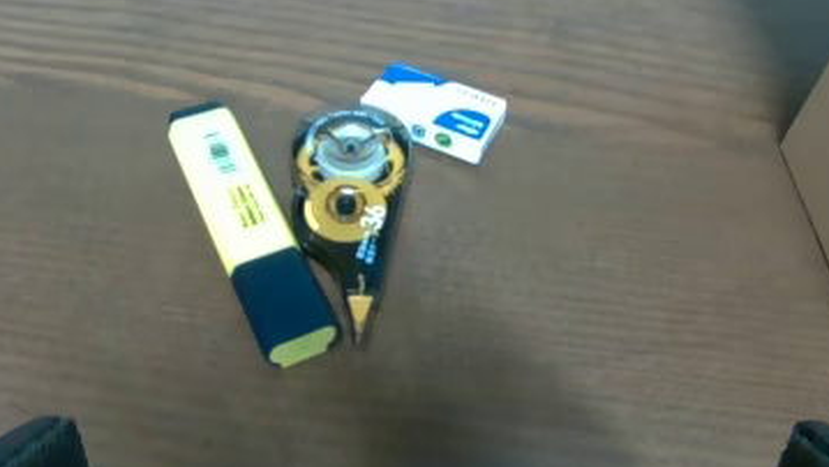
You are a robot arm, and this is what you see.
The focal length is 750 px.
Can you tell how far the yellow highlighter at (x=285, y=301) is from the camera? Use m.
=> 0.237 meters
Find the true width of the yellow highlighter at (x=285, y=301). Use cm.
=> 2.4 centimeters
